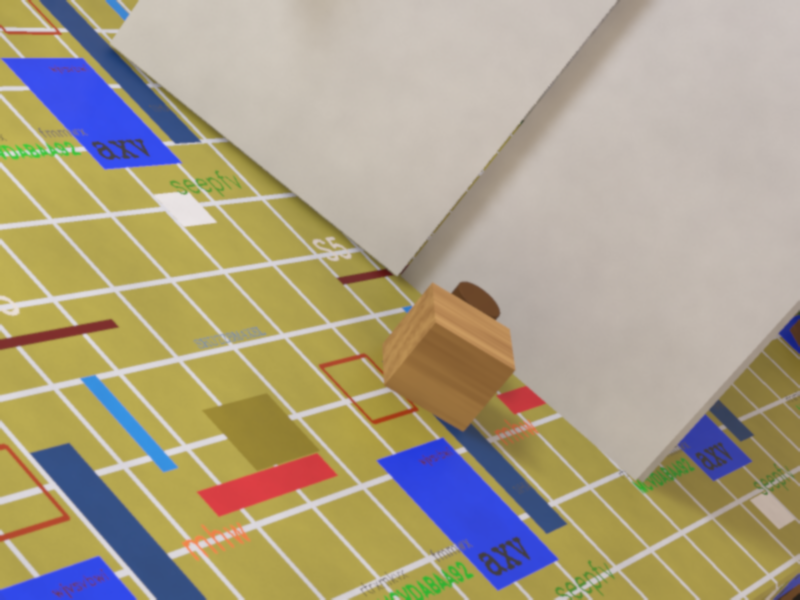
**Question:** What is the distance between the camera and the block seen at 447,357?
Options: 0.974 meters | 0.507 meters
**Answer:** 0.974 meters

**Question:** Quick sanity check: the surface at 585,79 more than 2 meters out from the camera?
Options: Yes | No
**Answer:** No

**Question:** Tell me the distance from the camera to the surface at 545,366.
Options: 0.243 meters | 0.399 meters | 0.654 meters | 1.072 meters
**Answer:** 1.072 meters

